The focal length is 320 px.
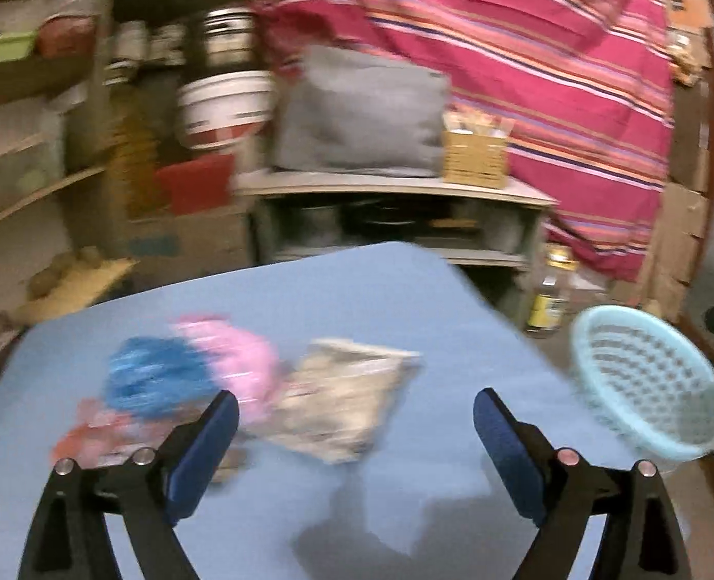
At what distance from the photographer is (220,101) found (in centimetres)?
73.2

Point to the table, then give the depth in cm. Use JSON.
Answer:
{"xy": [405, 479], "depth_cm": 18.8}

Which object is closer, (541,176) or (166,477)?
(166,477)

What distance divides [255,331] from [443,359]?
20.0 centimetres

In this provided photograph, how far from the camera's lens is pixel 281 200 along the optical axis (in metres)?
0.825

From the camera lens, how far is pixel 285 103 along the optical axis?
877 millimetres

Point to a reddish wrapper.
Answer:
[91, 438]

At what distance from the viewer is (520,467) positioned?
6.9cm

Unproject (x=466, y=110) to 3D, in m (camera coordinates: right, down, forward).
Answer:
(0.362, -0.594, 0.882)

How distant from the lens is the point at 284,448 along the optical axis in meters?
0.212

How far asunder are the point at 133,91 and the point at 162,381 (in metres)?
0.927

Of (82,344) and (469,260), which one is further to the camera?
(469,260)

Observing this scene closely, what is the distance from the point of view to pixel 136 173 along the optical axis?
2.309ft

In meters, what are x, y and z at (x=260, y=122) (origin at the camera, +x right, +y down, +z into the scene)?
(-0.289, -0.509, 0.832)

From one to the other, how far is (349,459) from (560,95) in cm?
128.0

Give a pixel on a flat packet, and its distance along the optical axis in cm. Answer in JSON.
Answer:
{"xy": [341, 402], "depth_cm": 22.7}

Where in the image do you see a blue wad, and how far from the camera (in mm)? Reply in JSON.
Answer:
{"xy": [158, 371], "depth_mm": 226}

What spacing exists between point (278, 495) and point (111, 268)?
2.459 ft

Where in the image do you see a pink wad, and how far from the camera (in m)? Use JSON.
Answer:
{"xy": [240, 355], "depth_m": 0.243}

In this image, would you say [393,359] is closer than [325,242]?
Yes

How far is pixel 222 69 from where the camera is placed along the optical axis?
68.8 centimetres

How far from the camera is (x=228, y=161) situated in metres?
0.693
